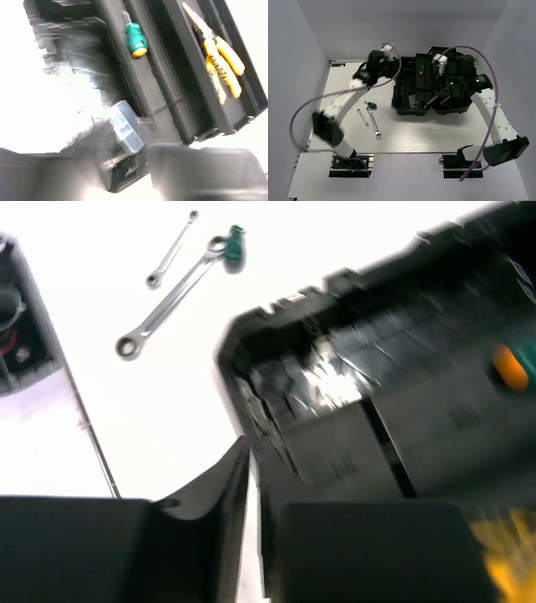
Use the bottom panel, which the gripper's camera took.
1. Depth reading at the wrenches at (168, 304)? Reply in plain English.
As far as I can tell, the wrenches at (168, 304) are 477 mm from the camera.
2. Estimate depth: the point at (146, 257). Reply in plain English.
The point at (146, 257) sits 494 mm from the camera.
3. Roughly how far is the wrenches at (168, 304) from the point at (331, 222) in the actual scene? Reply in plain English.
Taking depth into account, the wrenches at (168, 304) and the point at (331, 222) are 264 mm apart.
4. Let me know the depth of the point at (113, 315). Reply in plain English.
The z-distance from the camera to the point at (113, 315) is 487 mm.
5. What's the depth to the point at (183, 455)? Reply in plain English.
Seen from the camera, the point at (183, 455) lies at a depth of 449 mm.
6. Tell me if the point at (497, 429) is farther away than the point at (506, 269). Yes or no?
no
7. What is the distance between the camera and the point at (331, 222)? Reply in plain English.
The point at (331, 222) sits 468 mm from the camera.
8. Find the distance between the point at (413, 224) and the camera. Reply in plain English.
The point at (413, 224) is at a depth of 454 mm.
